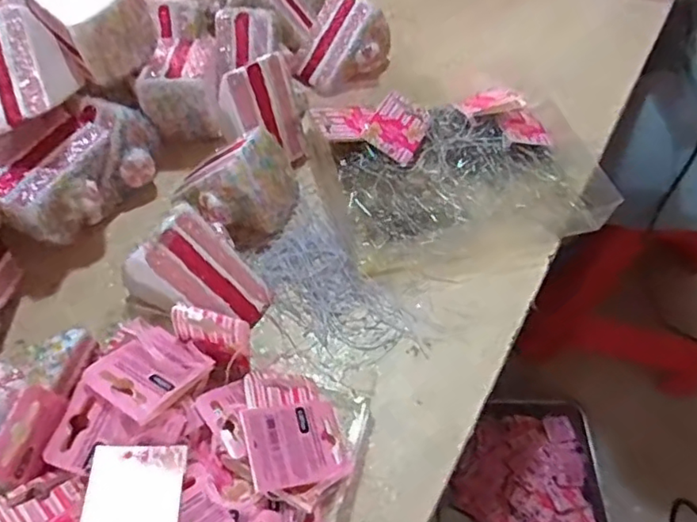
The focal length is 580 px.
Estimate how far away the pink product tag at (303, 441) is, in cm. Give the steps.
Edge pixels: (246, 451), (341, 434)
Real span ≈ 5.4 cm
Span in the image = √((341 - 246)² + (451 - 434)²) = 97 px
Depth = focal length × real span / span in the image = 580 × 5.4 / 97 = 32.3 cm
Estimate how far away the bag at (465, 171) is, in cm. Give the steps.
Edge pixels: (327, 206), (588, 151)
Real span ≈ 21.4 cm
Span in the image = √((588 - 327)² + (206 - 151)²) = 267 px
Depth = focal length × real span / span in the image = 580 × 21.4 / 267 = 46.5 cm
